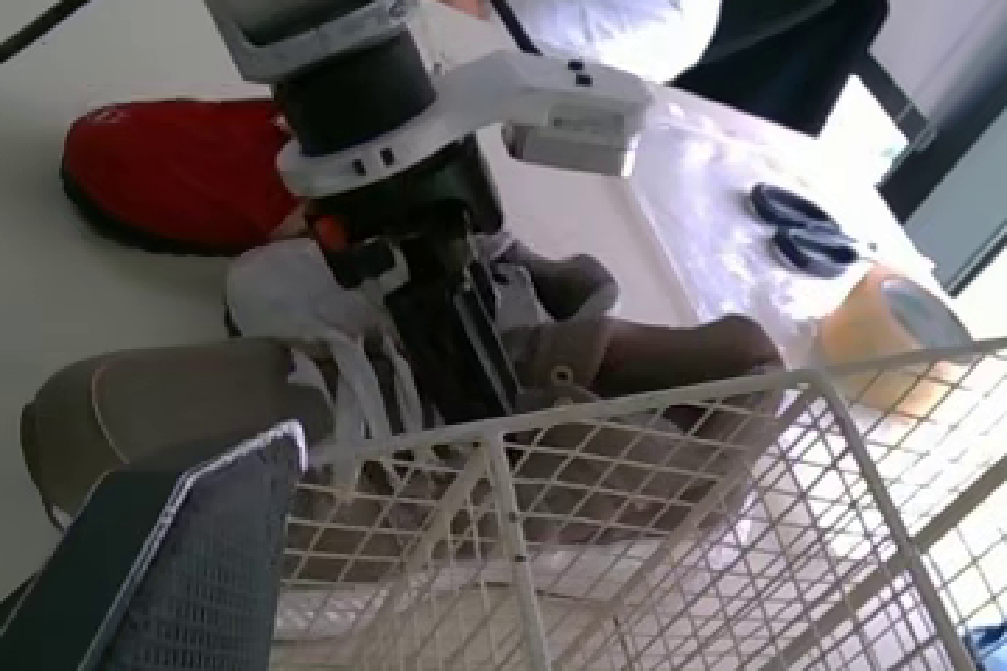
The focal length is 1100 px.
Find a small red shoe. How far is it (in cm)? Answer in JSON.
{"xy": [172, 174], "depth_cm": 43.0}
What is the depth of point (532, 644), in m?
0.244
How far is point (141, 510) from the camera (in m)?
0.074
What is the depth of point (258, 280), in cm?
43.1
